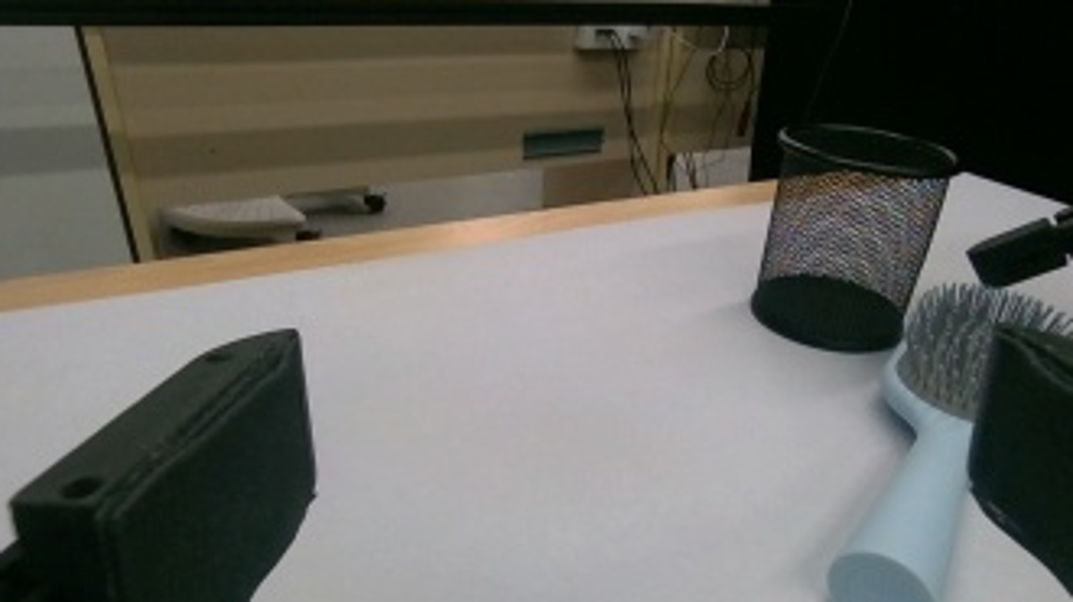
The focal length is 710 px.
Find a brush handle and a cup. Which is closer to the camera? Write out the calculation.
Brush handle: at (889, 571), depth ≈ 20.3 cm
Cup: at (866, 174), depth ≈ 32.6 cm
Comparison: 20.3 < 32.6
Closer: brush handle
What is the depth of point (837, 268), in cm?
35.0
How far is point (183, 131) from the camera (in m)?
1.270
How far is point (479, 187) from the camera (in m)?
2.333
